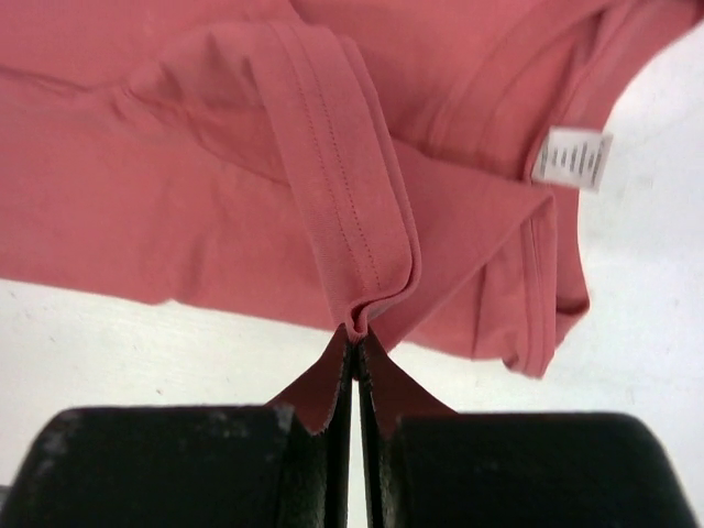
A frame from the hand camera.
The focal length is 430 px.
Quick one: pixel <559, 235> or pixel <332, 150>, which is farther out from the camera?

pixel <559, 235>

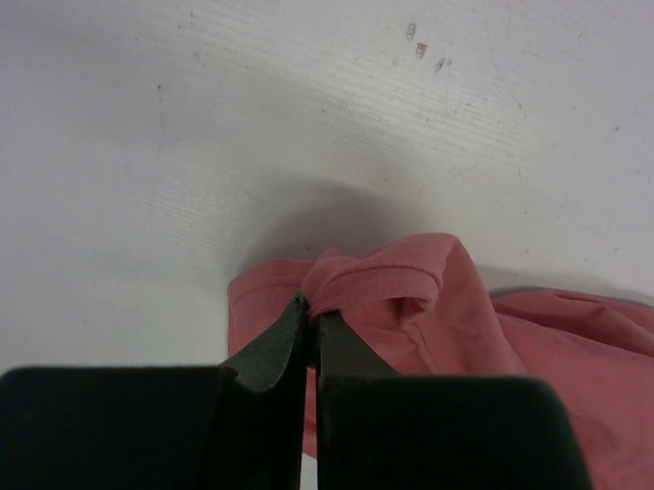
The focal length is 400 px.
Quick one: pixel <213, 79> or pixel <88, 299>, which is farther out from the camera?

pixel <88, 299>

